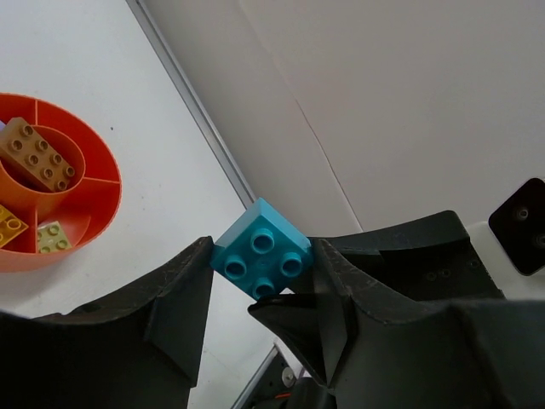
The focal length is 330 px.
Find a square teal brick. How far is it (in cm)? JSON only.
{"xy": [261, 253], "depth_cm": 13.0}
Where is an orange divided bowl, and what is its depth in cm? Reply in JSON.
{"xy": [83, 209], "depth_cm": 36.0}
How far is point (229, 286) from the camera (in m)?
0.526
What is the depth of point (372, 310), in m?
0.069
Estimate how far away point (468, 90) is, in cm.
46.7
